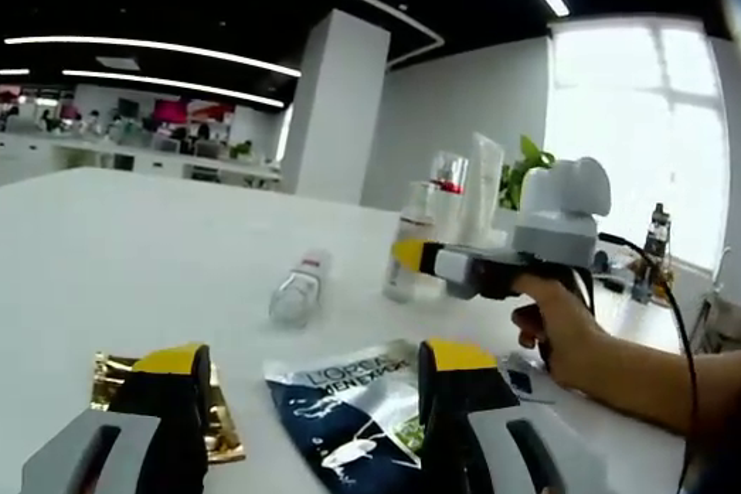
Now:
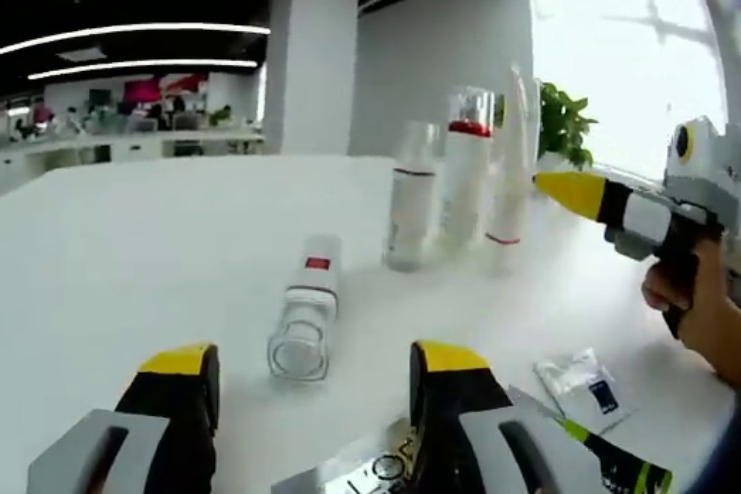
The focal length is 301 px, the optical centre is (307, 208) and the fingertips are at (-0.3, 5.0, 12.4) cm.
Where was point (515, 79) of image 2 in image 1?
[479, 148]
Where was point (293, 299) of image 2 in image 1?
[282, 292]
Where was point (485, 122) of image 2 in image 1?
[457, 182]
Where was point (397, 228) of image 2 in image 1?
[399, 266]
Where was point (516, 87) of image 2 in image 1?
[478, 154]
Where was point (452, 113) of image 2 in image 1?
[432, 173]
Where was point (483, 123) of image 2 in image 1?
[456, 183]
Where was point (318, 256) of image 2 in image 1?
[311, 259]
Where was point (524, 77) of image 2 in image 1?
[489, 146]
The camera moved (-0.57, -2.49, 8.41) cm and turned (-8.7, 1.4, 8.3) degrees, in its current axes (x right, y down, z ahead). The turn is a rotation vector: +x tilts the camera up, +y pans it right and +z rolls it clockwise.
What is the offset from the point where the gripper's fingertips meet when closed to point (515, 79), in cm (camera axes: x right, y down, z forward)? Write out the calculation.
In image 1: (479, 148)
Lens distortion: too large to triangulate
Depth by eye ≈ 18.4 cm
Right of the camera ≈ 16.7 cm
Down from the camera ≈ -10.4 cm
From the fingertips = (right, down, depth) - fingertips = (16.7, -10.4, 18.4) - (-0.3, 5.0, 12.4) = (17.0, -15.4, 6.0) cm
Between the fingers? no
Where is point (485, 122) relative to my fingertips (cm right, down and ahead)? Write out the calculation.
In image 1: (457, 182)
Lens distortion: too large to triangulate
Depth by eye ≈ 24.3 cm
Right of the camera ≈ 16.9 cm
Down from the camera ≈ -8.3 cm
From the fingertips = (right, down, depth) - fingertips = (16.9, -8.3, 24.3) - (-0.3, 5.0, 12.4) = (17.2, -13.3, 11.9) cm
Between the fingers? no
